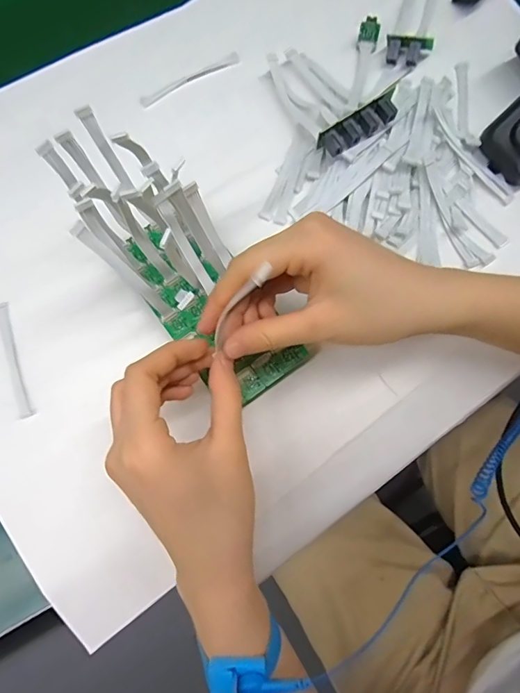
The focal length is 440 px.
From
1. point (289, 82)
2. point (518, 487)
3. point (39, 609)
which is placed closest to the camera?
point (39, 609)

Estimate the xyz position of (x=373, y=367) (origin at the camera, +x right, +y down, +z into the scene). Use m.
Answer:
(0.079, 0.015, 0.308)

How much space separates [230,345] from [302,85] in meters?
0.25

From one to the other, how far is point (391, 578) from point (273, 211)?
0.36 metres

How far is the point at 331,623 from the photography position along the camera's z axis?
41.5 cm

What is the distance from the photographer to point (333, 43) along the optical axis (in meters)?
0.37

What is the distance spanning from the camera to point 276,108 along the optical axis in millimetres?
362

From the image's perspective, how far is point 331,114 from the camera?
35.0 cm

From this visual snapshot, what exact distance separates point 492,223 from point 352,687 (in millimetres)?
429

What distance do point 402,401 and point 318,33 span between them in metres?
0.31

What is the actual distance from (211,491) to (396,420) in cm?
14.9

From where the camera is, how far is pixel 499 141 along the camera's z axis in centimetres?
32.0

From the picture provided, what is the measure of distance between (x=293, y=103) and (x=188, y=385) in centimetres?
25.2

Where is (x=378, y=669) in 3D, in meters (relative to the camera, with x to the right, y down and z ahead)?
(0.107, 0.292, 0.401)

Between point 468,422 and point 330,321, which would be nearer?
point 330,321

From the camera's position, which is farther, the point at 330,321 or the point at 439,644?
the point at 439,644

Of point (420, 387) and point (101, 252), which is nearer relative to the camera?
point (101, 252)

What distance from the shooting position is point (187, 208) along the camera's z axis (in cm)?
25.4

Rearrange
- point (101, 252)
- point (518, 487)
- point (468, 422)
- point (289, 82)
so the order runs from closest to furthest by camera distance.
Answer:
point (101, 252) → point (289, 82) → point (518, 487) → point (468, 422)

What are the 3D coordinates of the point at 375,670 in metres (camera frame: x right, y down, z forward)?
(0.105, 0.294, 0.402)

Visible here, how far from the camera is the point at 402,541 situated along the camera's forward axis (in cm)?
47.1

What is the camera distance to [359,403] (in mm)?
311

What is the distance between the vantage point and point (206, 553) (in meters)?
0.22
